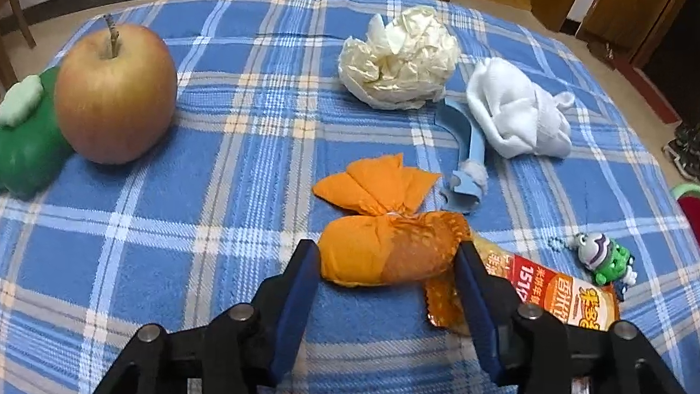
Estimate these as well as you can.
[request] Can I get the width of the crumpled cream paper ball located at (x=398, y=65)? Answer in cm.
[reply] 6.8 centimetres
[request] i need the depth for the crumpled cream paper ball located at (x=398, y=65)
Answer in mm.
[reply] 170 millimetres
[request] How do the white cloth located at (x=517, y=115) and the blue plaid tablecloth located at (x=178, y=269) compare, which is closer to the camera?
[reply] the blue plaid tablecloth
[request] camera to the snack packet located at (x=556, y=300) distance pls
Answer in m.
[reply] 0.116 metres
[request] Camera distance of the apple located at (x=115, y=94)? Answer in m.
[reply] 0.099 metres
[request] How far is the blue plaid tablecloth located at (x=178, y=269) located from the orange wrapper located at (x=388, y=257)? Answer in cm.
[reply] 8.5 centimetres
